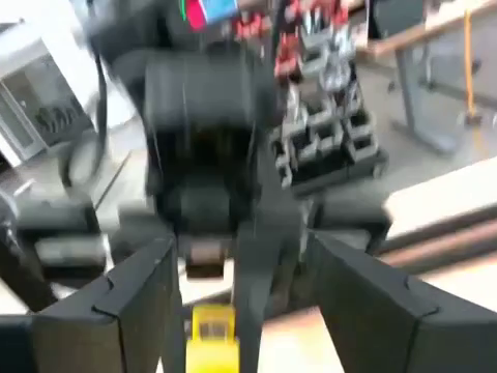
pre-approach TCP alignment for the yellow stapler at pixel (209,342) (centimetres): 1.0 left and 4.6 down
